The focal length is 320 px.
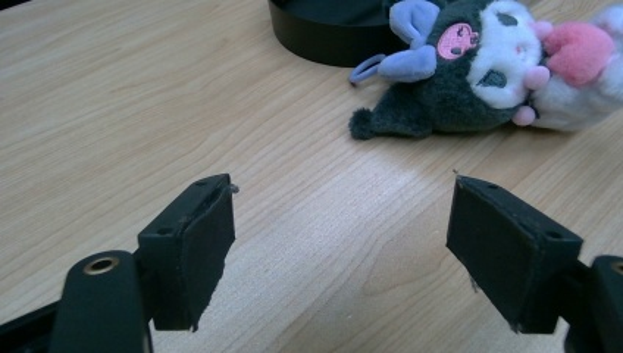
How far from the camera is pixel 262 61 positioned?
241mm

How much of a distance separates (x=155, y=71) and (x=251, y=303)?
19.9 cm

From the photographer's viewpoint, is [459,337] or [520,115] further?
[520,115]

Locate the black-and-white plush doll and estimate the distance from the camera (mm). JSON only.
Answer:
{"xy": [476, 69], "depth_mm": 149}

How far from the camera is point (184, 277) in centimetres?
6.9

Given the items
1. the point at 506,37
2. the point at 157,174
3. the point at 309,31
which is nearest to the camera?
the point at 506,37

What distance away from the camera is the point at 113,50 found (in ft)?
0.884

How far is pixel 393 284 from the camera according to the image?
0.136 meters

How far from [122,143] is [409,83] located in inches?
6.98

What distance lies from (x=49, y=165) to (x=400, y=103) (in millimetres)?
214

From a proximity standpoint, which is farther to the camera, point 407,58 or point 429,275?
point 407,58

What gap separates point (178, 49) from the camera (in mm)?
261

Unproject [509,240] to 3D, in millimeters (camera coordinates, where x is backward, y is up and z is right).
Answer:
(-73, -15, 45)

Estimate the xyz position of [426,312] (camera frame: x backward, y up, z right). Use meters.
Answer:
(-0.128, -0.055, 0.046)

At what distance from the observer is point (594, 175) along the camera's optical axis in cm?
15.8

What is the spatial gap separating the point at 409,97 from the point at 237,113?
0.108 metres

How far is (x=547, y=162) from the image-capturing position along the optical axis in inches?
6.49

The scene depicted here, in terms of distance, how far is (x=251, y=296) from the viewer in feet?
0.451
